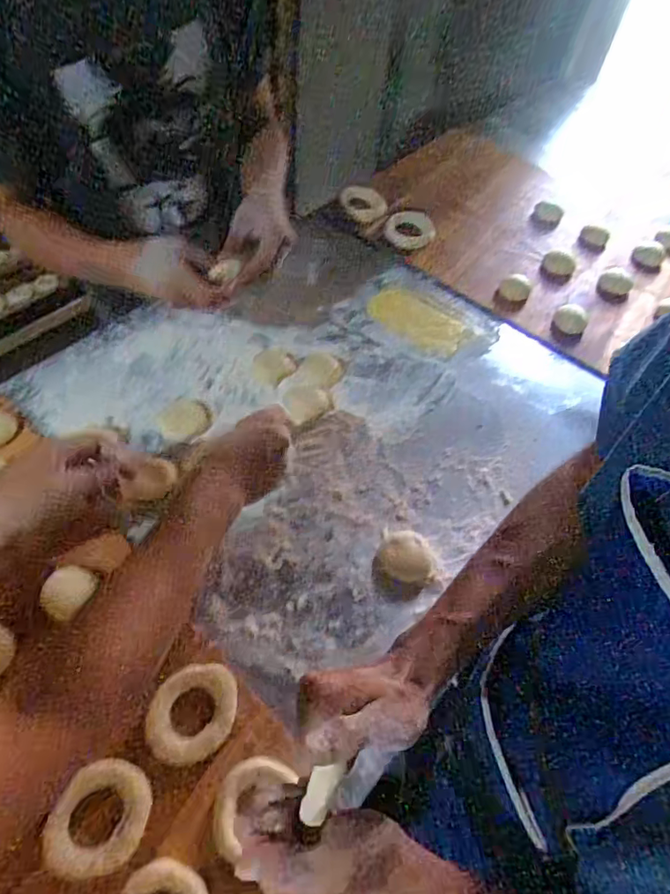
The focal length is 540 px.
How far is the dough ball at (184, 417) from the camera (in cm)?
64.7
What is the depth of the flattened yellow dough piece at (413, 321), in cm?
79.0
